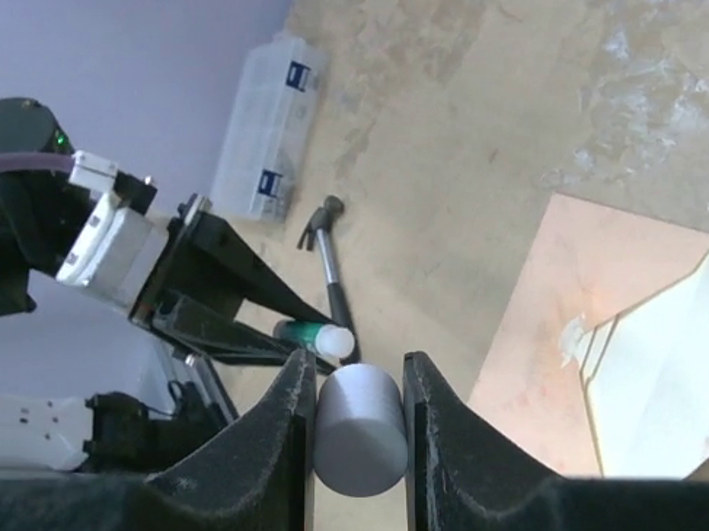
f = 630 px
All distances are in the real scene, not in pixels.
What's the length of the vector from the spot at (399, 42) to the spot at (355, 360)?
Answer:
about 29.6cm
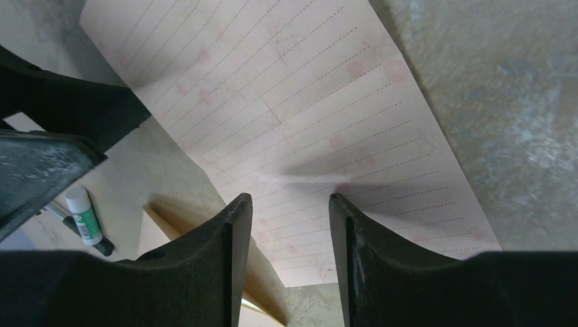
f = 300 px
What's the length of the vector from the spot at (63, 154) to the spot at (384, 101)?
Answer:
about 13.2cm
